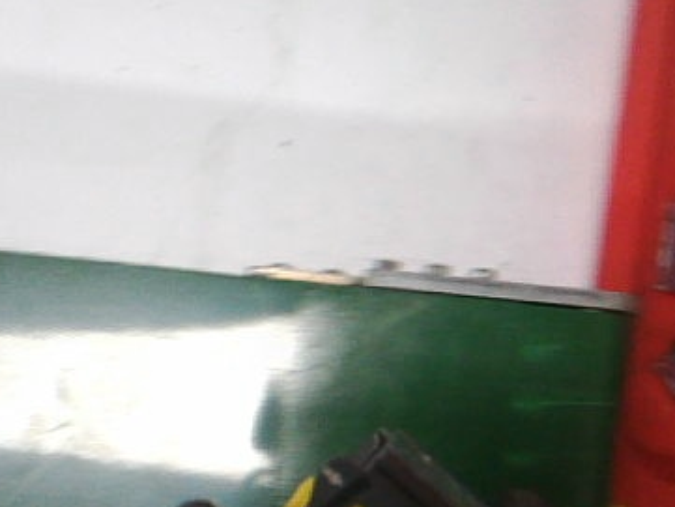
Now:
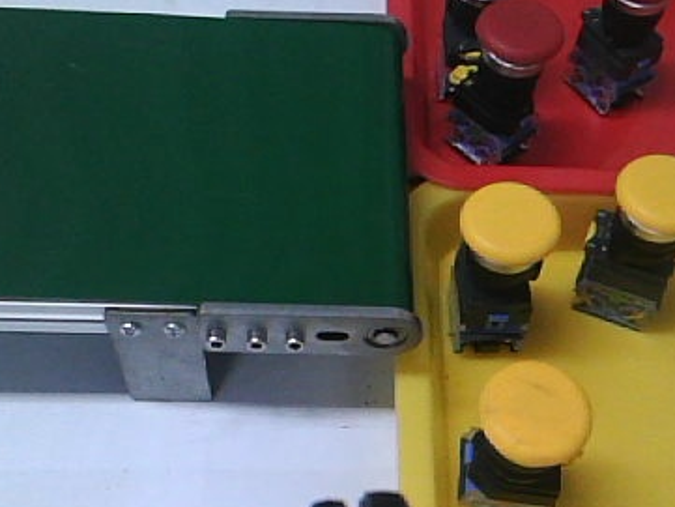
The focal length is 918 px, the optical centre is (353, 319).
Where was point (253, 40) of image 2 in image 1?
[404, 340]
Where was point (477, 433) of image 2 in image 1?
out of view
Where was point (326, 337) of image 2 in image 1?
out of view
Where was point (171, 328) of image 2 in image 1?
out of view
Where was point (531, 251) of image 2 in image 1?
out of view
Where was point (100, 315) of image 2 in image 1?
out of view
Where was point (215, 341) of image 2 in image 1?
out of view
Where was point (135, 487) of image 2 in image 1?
out of view
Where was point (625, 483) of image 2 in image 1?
out of view
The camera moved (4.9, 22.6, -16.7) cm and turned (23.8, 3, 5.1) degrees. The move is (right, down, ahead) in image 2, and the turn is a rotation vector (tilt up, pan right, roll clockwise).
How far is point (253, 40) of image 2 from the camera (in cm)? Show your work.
Same point in image 1: (404, 340)
Lens distortion: small
Corrected for the turn = (404, 340) rotated by (-23.8, -3, -5.1) degrees = (378, 745)
Shift in y = 745 - 40 = 705 px
Pixels from centre = 745 - 319 = 426 px
Depth = (focal length * move down - pixels from centre * move ahead) / shift = (918 * 22.6 - 426 * (-16.7)) / 705 = (20746.8 - (-7114.2)) / 705 = 27861 / 705 = 39.5 cm
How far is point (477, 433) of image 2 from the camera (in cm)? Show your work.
Same point in image 1: out of view, so can't triangulate
Depth by eye ≈ 34.3 cm
